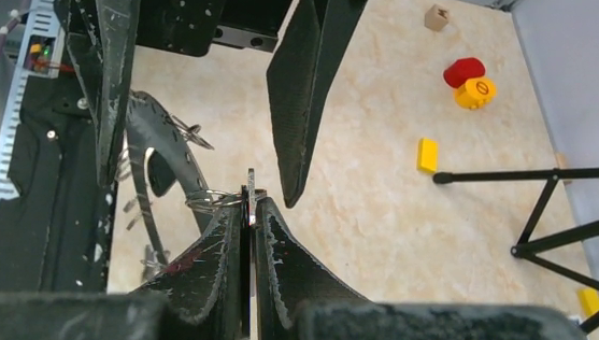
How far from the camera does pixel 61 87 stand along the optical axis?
52.5cm

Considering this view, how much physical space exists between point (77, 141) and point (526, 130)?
0.71 meters

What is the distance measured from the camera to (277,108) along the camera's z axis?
0.20 m

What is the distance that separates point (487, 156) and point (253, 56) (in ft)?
1.32

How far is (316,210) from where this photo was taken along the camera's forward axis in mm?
609

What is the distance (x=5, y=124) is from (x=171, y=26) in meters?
0.41

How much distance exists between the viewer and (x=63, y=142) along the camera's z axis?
0.51 metres

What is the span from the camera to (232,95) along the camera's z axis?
624 mm

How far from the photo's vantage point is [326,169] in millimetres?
637

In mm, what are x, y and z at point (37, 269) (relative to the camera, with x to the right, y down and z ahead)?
(-265, 100, 453)

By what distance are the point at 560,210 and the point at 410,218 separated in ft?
0.97

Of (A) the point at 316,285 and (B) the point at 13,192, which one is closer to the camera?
(A) the point at 316,285

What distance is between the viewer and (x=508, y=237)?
71.4 cm

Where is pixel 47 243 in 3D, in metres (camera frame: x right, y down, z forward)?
(-0.262, 0.077, 0.467)

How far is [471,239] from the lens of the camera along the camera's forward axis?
27.04 inches

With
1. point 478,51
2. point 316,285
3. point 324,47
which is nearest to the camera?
point 316,285

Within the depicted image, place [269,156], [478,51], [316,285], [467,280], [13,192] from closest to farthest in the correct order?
[316,285]
[13,192]
[269,156]
[467,280]
[478,51]

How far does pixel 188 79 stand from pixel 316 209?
0.24 meters

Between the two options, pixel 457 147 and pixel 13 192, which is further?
pixel 457 147

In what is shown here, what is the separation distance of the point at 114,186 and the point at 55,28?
0.22 meters

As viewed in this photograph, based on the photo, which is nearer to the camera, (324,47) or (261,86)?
(324,47)

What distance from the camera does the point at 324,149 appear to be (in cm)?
64.8

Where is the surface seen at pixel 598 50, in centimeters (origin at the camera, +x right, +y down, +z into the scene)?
(49.7, -20.1, 79.9)
